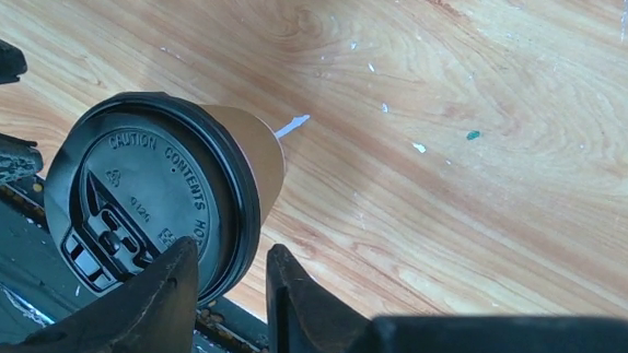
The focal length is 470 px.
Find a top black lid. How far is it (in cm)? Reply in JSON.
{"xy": [149, 184], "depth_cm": 17.2}
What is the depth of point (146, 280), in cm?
10.6
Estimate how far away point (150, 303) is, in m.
0.09
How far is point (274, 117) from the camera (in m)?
0.26
